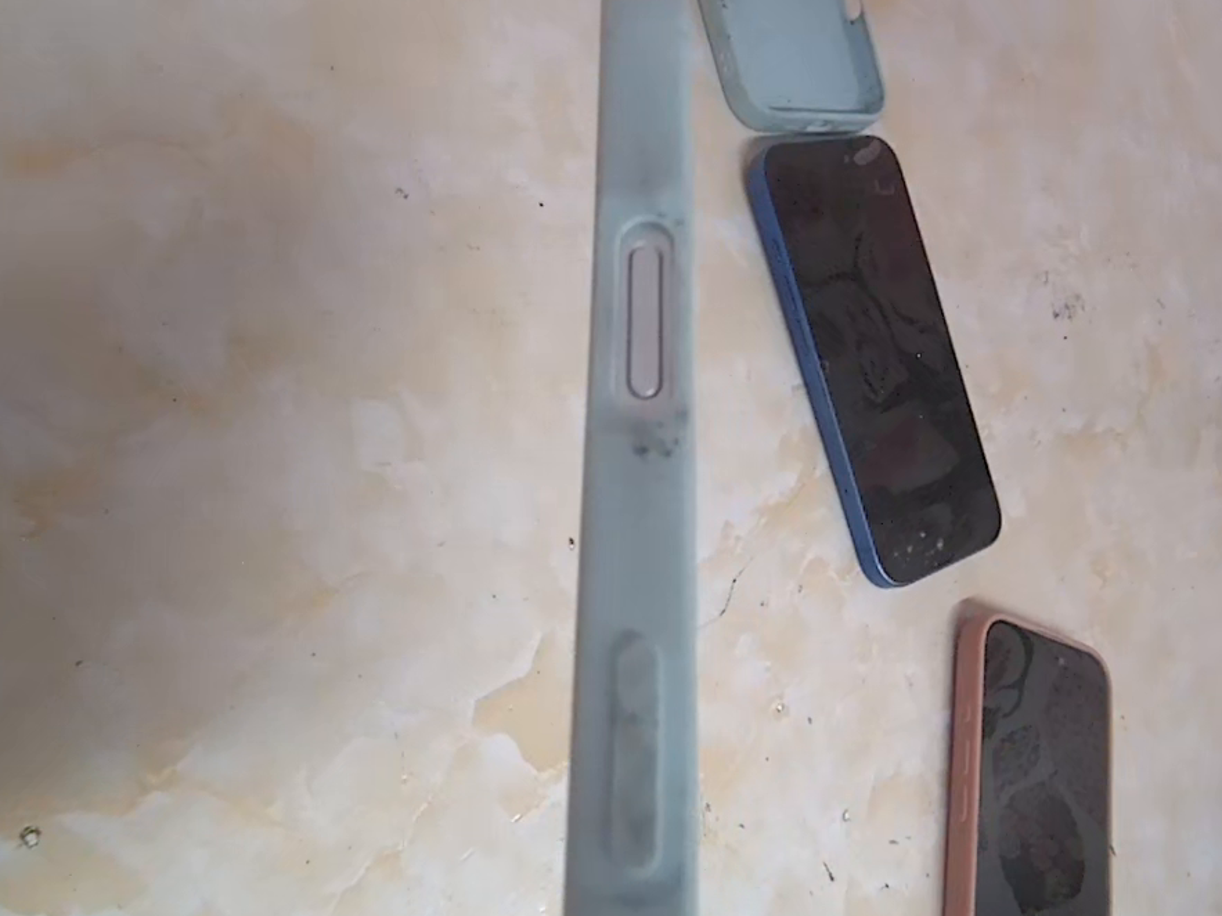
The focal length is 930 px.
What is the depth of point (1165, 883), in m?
0.370
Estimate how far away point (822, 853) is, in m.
0.285
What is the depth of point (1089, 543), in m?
0.384
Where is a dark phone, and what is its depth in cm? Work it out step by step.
Location: (822, 186)
Opposite edges: (811, 139), (939, 569)
Apparent span = √((939 − 811)² + (569 − 139)²) = 449 px
Real span ≈ 14.8 cm
Depth = focal length × real span ÷ apparent span = 930 × 14.8 ÷ 449 = 30.7 cm
